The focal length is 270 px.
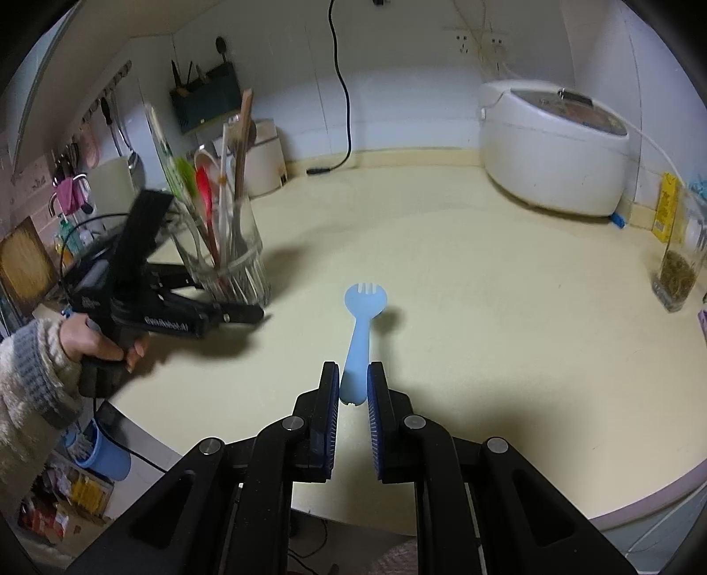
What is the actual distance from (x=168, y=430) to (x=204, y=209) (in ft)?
0.683

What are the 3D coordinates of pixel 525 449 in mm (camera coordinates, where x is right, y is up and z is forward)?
(105, -88, 121)

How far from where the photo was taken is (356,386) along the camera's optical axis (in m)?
0.126

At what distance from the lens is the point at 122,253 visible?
5.92 inches

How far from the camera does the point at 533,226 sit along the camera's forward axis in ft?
1.021

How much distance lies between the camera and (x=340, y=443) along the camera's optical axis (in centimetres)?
15.2

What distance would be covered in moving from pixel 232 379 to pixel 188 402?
0.047 m

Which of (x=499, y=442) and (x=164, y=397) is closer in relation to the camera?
(x=499, y=442)

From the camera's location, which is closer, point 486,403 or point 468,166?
point 486,403

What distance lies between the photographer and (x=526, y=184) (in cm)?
31.4

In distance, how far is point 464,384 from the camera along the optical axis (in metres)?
0.168

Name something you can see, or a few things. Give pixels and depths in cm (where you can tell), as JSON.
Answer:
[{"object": "blue fork", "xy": [359, 335], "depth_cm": 15.7}, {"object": "rice cooker", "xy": [552, 146], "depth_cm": 24.3}, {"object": "utensil-filled glass", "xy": [230, 256]}, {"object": "table", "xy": [486, 288], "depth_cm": 23.6}]

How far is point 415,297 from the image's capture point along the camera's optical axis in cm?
24.6

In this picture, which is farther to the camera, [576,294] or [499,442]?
[576,294]

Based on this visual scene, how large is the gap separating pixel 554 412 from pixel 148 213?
31.7 centimetres

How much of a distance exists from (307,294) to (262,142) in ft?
1.623

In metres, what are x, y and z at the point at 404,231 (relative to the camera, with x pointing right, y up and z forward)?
(0.072, 0.092, 0.348)

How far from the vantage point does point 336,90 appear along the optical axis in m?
0.539
